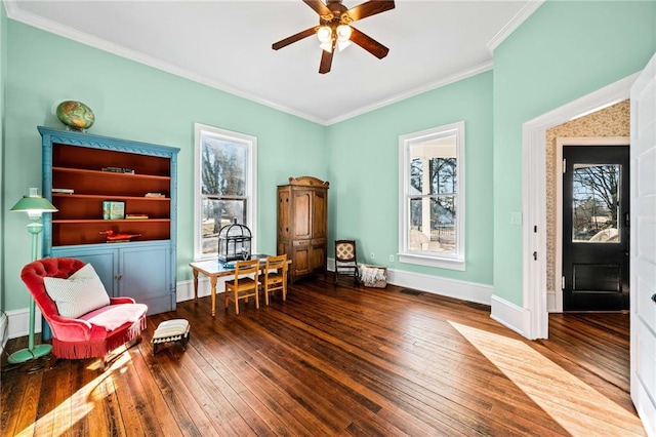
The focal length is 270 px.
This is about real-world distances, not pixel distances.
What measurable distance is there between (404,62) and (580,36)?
73.7 inches

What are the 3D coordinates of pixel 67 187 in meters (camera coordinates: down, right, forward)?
(-0.35, -2.96, 3.04)

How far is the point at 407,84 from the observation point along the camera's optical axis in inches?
167

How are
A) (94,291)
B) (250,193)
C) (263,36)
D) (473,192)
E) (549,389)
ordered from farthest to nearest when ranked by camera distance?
(250,193) → (473,192) → (263,36) → (94,291) → (549,389)

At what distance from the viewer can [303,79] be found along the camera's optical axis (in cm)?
411

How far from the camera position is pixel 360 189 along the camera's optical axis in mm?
5309

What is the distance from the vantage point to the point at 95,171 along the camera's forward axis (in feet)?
9.62

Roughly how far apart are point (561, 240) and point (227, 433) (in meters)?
4.21

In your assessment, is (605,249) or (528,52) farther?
(605,249)

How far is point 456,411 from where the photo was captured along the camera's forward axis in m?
1.74

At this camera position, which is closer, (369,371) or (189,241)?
(369,371)

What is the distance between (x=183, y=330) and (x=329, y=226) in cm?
372

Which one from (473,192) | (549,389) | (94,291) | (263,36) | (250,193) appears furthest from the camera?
(250,193)

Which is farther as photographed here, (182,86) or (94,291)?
(182,86)

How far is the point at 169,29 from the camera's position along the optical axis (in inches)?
118

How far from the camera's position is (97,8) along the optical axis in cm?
272

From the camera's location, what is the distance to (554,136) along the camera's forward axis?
3.46m

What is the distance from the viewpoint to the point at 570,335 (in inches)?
110

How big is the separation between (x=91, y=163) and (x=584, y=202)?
612 cm

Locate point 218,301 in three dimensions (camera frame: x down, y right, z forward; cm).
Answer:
(120, -159, 391)

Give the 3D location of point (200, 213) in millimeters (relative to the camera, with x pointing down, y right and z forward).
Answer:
(-70, -1926, 4043)

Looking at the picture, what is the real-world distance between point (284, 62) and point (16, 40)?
2.78 m

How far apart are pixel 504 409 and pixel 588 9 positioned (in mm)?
3071
